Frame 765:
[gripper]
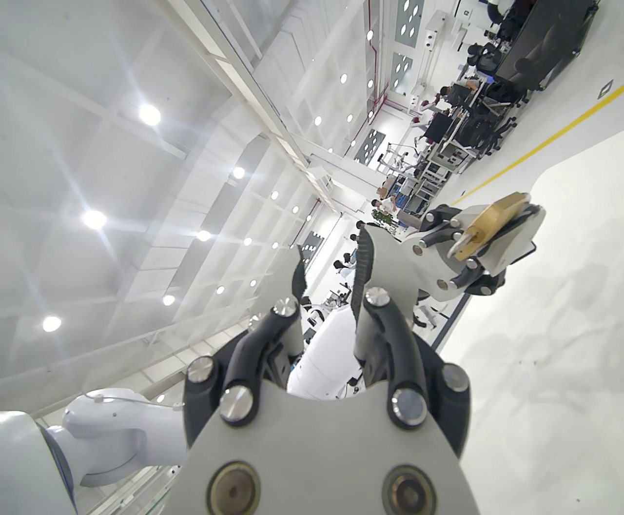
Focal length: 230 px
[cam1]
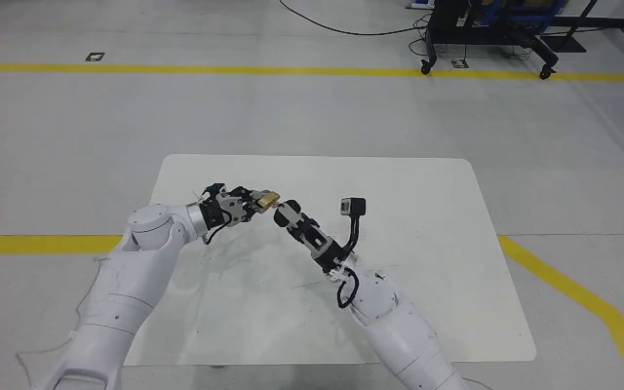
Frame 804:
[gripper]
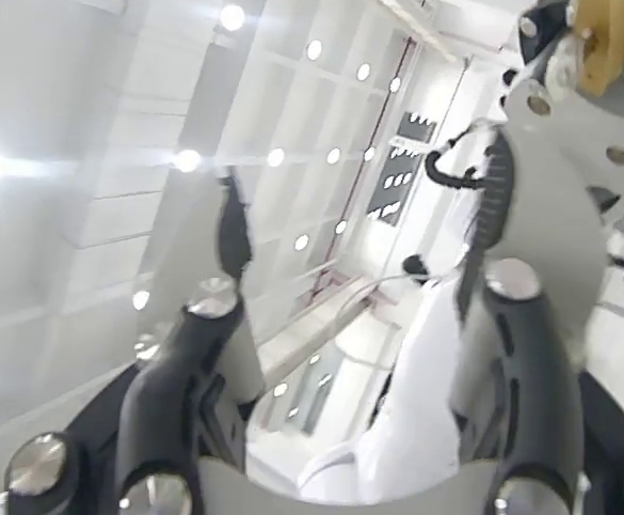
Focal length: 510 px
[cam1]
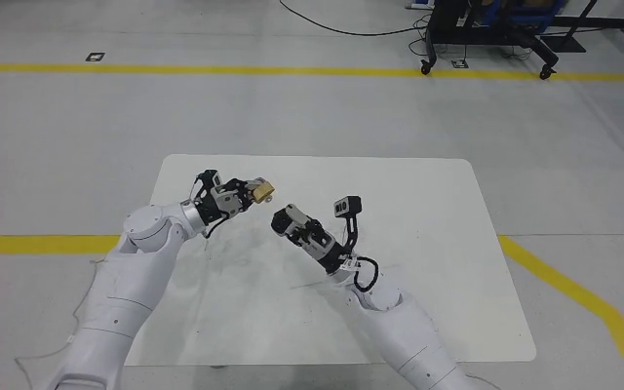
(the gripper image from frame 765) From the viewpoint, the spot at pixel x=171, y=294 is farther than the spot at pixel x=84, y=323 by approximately 1.19 m.
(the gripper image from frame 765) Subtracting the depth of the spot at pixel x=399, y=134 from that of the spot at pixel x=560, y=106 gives -3.96 m.
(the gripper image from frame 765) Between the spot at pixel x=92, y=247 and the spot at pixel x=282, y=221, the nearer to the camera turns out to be the spot at pixel x=92, y=247.
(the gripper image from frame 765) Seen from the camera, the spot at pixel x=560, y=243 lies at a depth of 0.32 m.
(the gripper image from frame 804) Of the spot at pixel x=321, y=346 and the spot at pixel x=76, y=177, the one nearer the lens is the spot at pixel x=76, y=177.
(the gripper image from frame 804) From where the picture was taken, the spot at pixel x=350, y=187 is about 6.39 m away.
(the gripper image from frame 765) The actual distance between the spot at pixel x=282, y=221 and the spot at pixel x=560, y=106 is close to 5.33 m.
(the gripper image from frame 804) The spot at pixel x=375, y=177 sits 6.28 m from the camera.
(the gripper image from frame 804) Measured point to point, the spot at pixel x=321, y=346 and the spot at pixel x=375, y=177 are 2.14 m apart.
